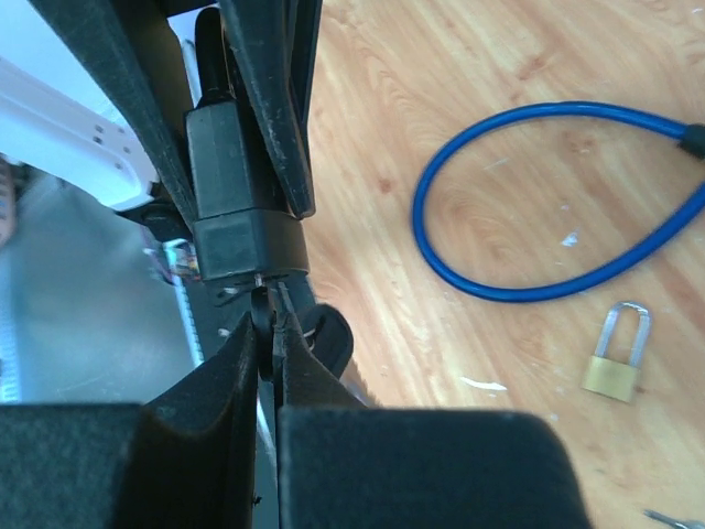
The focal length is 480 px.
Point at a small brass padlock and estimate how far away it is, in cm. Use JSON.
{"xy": [611, 377], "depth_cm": 33.7}
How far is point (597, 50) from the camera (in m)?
0.41
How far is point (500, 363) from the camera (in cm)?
38.8
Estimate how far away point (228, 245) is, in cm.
11.9
